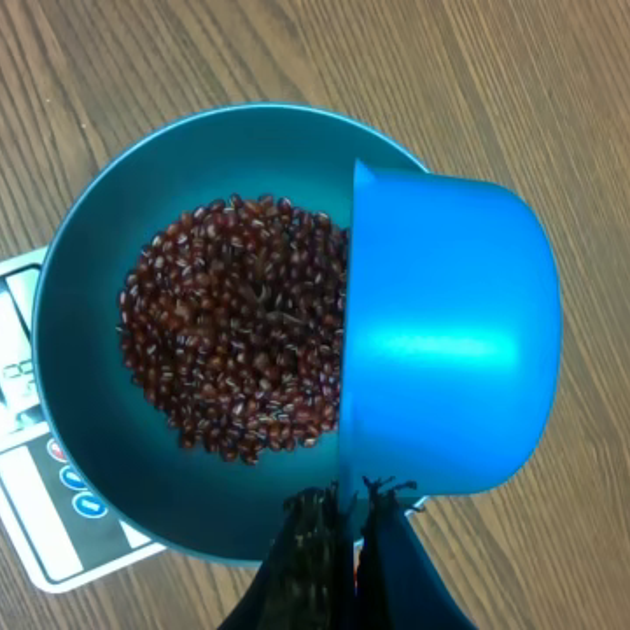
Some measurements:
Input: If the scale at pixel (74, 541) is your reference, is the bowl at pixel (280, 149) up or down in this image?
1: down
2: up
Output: 2: up
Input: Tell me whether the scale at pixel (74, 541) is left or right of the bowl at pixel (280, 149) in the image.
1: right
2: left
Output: 2: left
